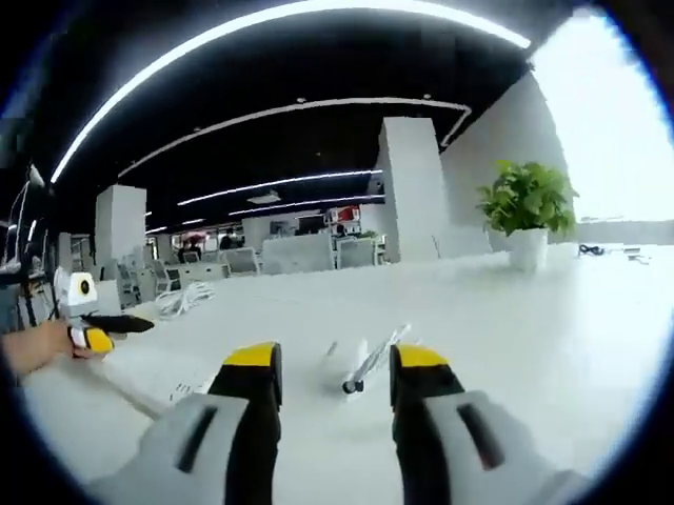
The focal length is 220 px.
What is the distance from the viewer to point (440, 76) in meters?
2.019

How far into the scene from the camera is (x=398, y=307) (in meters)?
0.418

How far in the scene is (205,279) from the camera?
8.223ft

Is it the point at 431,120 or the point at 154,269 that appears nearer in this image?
the point at 154,269

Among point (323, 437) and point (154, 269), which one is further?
point (154, 269)

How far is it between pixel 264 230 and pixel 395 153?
3.405 metres

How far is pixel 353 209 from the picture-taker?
512.5 centimetres

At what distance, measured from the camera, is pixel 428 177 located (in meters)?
3.002

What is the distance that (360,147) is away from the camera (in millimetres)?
4093

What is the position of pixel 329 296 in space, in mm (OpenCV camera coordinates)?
(-19, 122, 577)

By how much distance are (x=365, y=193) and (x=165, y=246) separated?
5403 millimetres

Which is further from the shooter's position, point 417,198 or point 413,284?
point 417,198

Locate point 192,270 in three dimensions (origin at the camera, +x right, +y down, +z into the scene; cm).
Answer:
(-192.9, 28.1, 252.1)

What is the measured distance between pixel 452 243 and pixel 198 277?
286.7cm

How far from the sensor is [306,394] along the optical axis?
0.597ft

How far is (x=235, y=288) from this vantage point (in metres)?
0.783

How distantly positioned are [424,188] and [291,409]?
3329 millimetres

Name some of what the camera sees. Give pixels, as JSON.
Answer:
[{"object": "charger", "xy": [363, 363]}]
